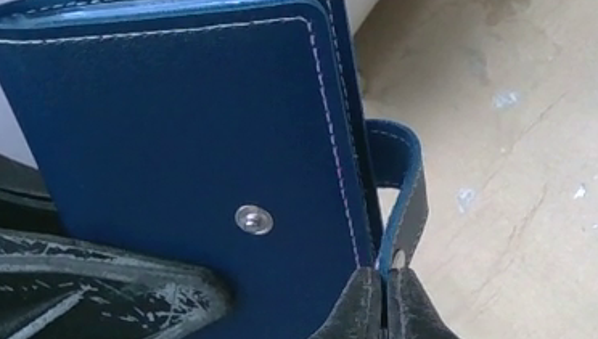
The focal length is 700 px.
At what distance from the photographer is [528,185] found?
0.418m

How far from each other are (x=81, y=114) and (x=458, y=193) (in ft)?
1.114

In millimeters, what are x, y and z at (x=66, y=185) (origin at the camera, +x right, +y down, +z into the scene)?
(-53, 4, 169)

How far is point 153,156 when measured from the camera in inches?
6.32

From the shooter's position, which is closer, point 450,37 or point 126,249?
point 126,249

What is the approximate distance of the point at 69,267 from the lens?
0.568ft

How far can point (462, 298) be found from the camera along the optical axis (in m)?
0.439

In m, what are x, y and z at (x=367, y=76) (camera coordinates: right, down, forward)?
(0.056, -0.074, 0.560)

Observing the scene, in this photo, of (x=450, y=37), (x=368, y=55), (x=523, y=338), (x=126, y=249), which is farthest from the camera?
(x=368, y=55)

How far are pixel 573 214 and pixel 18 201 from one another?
304 mm

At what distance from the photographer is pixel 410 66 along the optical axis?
0.522 metres

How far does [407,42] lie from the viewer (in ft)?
1.745

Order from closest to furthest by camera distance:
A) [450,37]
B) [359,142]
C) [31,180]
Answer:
[359,142] < [31,180] < [450,37]

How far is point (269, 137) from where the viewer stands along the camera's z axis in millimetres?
153

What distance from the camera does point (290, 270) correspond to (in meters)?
0.173

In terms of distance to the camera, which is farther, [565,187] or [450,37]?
[450,37]

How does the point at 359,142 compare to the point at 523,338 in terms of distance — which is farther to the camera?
the point at 523,338

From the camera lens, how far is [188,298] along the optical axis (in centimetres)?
17.6

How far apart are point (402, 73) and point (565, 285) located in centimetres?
21.3

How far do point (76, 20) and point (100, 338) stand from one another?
0.274 ft

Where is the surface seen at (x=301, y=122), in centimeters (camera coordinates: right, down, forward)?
(0.1, -1.0, 14.9)

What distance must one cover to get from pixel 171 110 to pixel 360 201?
0.149 ft
